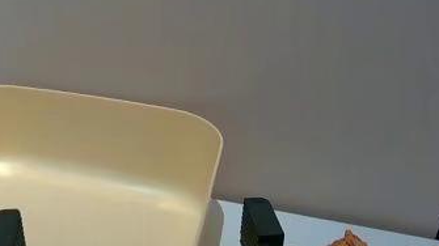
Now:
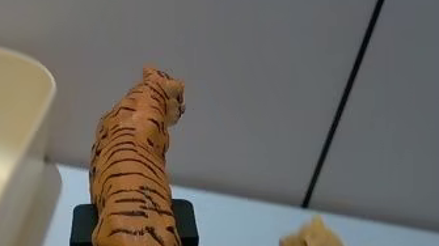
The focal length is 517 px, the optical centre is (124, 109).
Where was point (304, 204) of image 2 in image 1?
[438, 237]
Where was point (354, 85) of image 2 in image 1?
out of view
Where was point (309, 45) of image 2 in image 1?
[436, 100]
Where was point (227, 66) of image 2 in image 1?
[362, 119]
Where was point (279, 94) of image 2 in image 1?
[410, 142]
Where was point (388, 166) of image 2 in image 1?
out of view
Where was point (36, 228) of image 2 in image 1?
out of view
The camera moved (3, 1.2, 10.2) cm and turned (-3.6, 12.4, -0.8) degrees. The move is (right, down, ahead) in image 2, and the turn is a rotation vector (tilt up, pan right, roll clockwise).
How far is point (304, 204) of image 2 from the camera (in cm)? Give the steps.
In image 1: (438, 237)
Lens distortion: small
With the camera's turn undone = (438, 237) rotated by (3.6, -12.4, 0.8) degrees = (297, 196)
Parallax in y = 196 - 204 = -8 px, too small to triangulate
Depth by eye ≈ 39.3 cm
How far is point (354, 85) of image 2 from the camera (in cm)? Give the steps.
In image 1: out of view, so can't triangulate
Depth by eye ≈ 34.8 cm
